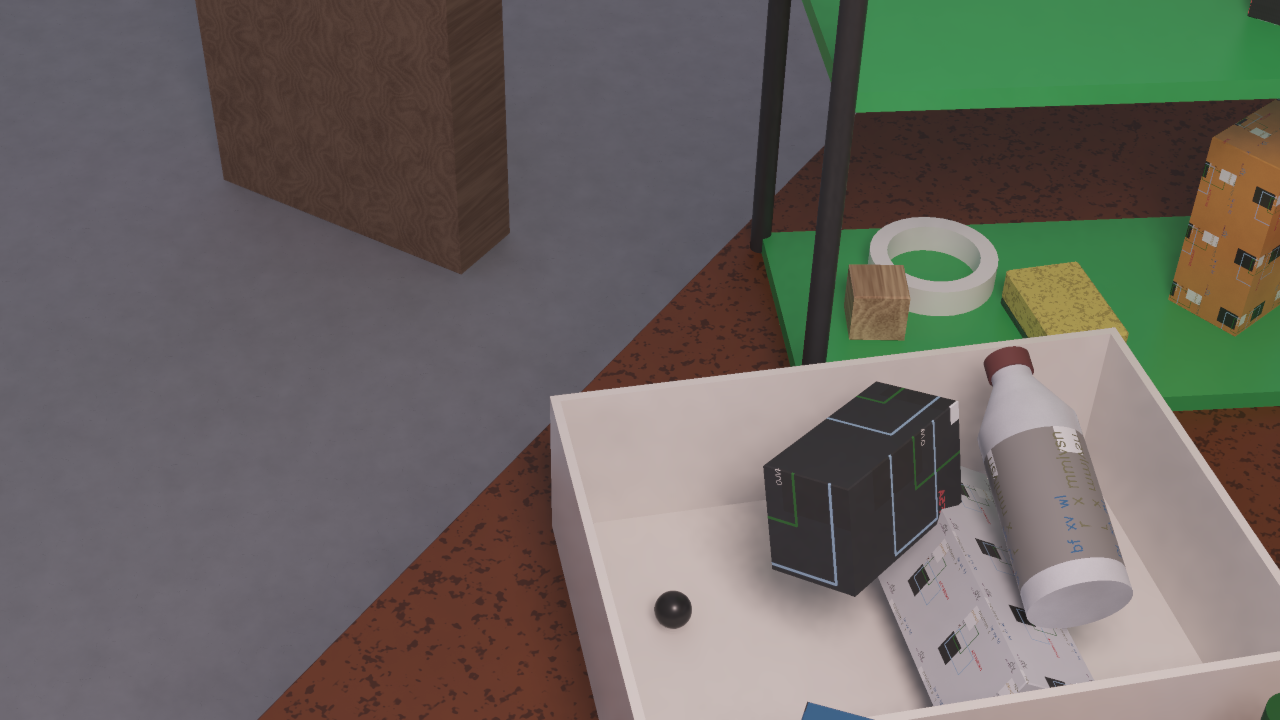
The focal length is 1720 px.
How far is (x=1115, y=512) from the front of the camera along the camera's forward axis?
1.221 meters

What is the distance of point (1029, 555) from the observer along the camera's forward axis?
102.4cm

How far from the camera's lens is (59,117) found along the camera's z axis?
3272mm

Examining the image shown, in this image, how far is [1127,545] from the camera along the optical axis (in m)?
1.201

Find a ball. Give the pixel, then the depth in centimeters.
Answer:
(673, 609), 111.7 centimeters

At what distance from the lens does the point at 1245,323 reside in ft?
4.479

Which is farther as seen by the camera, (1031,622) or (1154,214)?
(1154,214)

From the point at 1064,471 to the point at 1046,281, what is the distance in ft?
1.156

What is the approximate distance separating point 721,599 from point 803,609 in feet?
0.181

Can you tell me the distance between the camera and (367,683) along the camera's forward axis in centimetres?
109.6

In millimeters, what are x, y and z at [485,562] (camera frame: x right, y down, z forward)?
(-106, 139, 1180)

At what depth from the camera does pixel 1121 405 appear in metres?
1.192

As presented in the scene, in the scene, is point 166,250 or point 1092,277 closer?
point 1092,277

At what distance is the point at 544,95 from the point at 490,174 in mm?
540

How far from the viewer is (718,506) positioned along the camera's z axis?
122.2 cm

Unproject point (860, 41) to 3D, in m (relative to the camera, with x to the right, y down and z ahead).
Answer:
(0.138, -0.199, 1.076)

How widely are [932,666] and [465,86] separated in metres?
1.826

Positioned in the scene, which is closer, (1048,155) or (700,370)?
(700,370)
